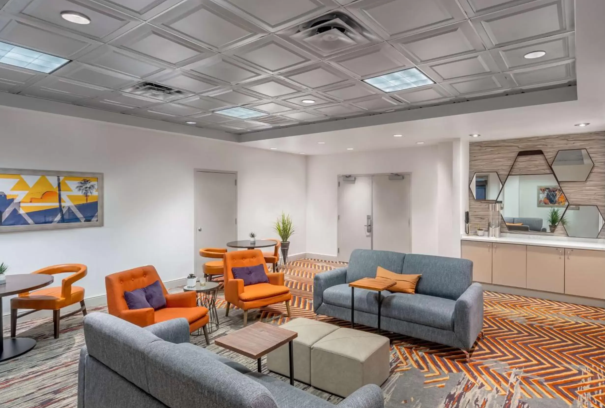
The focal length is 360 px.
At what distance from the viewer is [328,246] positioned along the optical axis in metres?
9.26

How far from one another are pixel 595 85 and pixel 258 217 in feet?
21.4

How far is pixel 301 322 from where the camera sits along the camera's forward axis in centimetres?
359

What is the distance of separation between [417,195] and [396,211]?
638 mm

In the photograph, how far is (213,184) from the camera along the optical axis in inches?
294

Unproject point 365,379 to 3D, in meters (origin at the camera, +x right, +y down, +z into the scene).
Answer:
(0.51, 1.42, 2.79)

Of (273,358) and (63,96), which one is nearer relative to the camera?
(273,358)

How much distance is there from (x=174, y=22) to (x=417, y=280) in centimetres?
358

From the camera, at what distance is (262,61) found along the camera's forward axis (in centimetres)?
360

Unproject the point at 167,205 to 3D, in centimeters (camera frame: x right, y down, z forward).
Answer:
(-246, 4, 674)

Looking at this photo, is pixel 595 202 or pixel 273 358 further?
pixel 595 202

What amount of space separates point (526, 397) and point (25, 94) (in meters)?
6.48

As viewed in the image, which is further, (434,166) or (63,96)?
(434,166)

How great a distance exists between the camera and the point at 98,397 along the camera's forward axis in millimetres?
2242

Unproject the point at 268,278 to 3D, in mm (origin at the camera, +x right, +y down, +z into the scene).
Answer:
(-484, 1082, 5175)

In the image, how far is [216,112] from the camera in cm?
573

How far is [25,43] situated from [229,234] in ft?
16.3

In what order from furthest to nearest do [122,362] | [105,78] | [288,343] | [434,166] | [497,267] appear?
[434,166]
[497,267]
[105,78]
[288,343]
[122,362]

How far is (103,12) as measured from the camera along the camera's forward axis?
2743 millimetres

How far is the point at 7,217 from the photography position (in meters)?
4.95

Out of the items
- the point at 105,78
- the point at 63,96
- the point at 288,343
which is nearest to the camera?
the point at 288,343

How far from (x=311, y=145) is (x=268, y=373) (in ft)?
17.2

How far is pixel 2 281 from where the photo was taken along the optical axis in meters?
3.98
